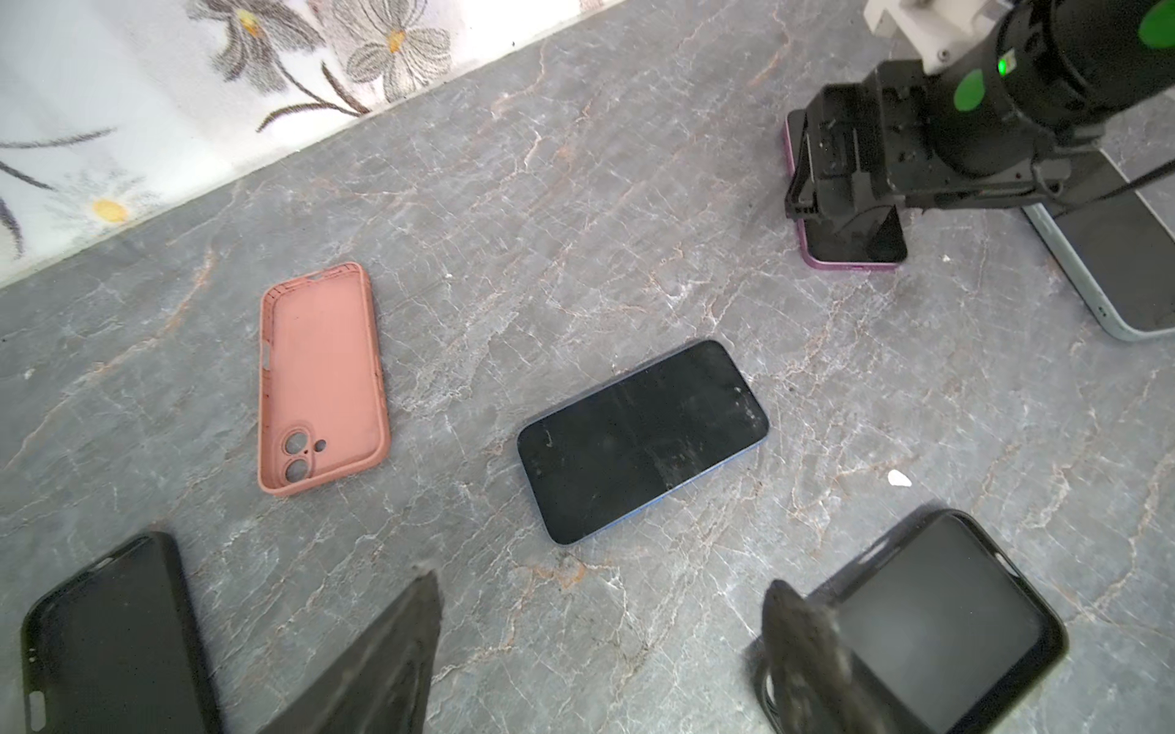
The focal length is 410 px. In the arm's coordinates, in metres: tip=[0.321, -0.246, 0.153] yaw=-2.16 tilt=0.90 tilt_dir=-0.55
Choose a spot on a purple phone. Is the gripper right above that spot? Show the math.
Purple phone: at (842, 255)
Where the gripper would land: (608, 580)
Error right in the image ≈ 0.170 m
Error up in the image ≈ 0.194 m
Image right, in the arm's axes = (cos(yaw), sin(yaw)) = (cos(-2.16), sin(-2.16)) = (-0.556, -0.831)
Image up, in the arm's axes = (-sin(yaw), cos(yaw)) = (0.831, -0.556)
Move = error right · image right + error up · image up = 0.170 · (-0.556, -0.831) + 0.194 · (0.831, -0.556) = (0.067, -0.249) m
Target = tip + move = (0.321, -0.246) + (0.067, -0.249) = (0.388, -0.495) m
Length of the move = √(0.067² + (-0.249)²) = 0.258 m
Lined up (within 0.02 m)? 0.258 ≥ 0.02, so no
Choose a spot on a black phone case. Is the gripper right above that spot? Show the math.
Black phone case: at (149, 692)
Where the gripper would land: (608, 580)
Error right in the image ≈ -0.239 m
Error up in the image ≈ -0.047 m
Image right, in the arm's axes = (cos(yaw), sin(yaw)) = (cos(-2.16), sin(-2.16)) = (-0.556, -0.831)
Image up, in the arm's axes = (-sin(yaw), cos(yaw)) = (0.831, -0.556)
Move = error right · image right + error up · image up = -0.239 · (-0.556, -0.831) + (-0.047) · (0.831, -0.556) = (0.094, 0.225) m
Target = tip + move = (0.321, -0.246) + (0.094, 0.225) = (0.415, -0.021) m
Length of the move = √(0.094² + 0.225²) = 0.244 m
Lined up (within 0.02 m)? 0.244 ≥ 0.02, so no
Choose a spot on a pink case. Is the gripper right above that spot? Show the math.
Pink case: at (324, 401)
Where the gripper would land: (608, 580)
Error right in the image ≈ -0.188 m
Error up in the image ≈ 0.101 m
Image right, in the arm's axes = (cos(yaw), sin(yaw)) = (cos(-2.16), sin(-2.16)) = (-0.556, -0.831)
Image up, in the arm's axes = (-sin(yaw), cos(yaw)) = (0.831, -0.556)
Move = error right · image right + error up · image up = -0.188 · (-0.556, -0.831) + 0.101 · (0.831, -0.556) = (0.188, 0.100) m
Target = tip + move = (0.321, -0.246) + (0.188, 0.100) = (0.509, -0.146) m
Length of the move = √(0.188² + 0.100²) = 0.213 m
Lined up (within 0.02 m)? 0.213 ≥ 0.02, so no
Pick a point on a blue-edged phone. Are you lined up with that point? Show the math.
Blue-edged phone: at (609, 452)
Where the gripper would land: (608, 580)
Error right in the image ≈ 0.001 m
Error up in the image ≈ 0.065 m
Image right, in the arm's axes = (cos(yaw), sin(yaw)) = (cos(-2.16), sin(-2.16)) = (-0.556, -0.831)
Image up, in the arm's axes = (-sin(yaw), cos(yaw)) = (0.831, -0.556)
Move = error right · image right + error up · image up = 0.001 · (-0.556, -0.831) + 0.065 · (0.831, -0.556) = (0.053, -0.037) m
Target = tip + move = (0.321, -0.246) + (0.053, -0.037) = (0.374, -0.283) m
Length of the move = √(0.053² + (-0.037)²) = 0.065 m
Lined up (within 0.02 m)? 0.065 ≥ 0.02, so no
